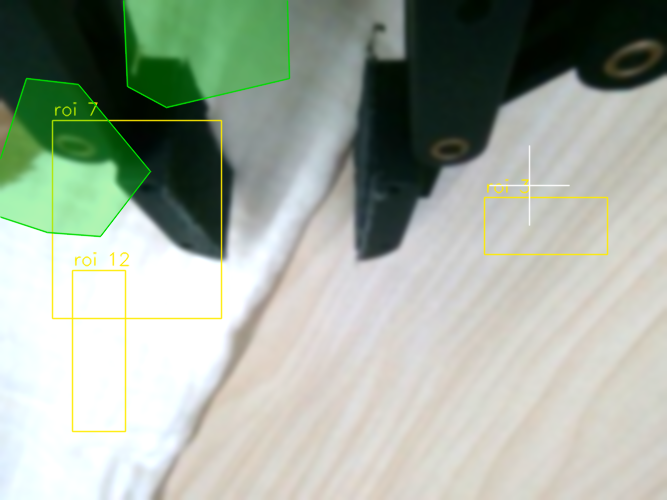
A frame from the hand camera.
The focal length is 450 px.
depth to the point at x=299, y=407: 14.7 cm
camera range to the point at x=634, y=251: 11.6 cm
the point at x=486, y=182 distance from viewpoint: 11.0 cm
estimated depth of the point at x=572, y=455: 15.0 cm
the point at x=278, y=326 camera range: 13.3 cm
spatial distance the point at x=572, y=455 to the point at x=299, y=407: 9.3 cm
